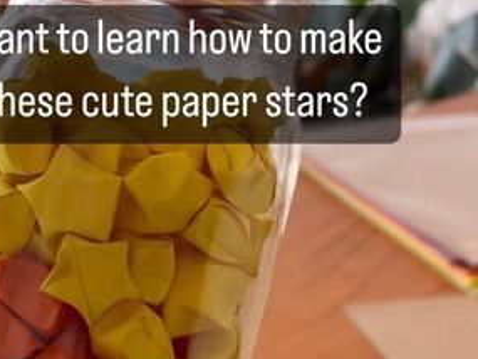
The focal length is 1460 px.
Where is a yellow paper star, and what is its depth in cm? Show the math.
Position in the image: (74, 198)
Endpoints: (20, 183), (114, 215)
Size in the image = √((114 - 20)² + (215 - 183)²) = 99 px
Actual size ≈ 2.0 cm
Distance = focal length · actual size / size in the image = 1460 · 2.0 / 99 = 29.5 cm
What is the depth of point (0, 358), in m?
0.308
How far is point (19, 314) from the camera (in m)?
0.304
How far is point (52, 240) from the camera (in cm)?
30.1
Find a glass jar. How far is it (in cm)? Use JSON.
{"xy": [165, 280], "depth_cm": 30.3}
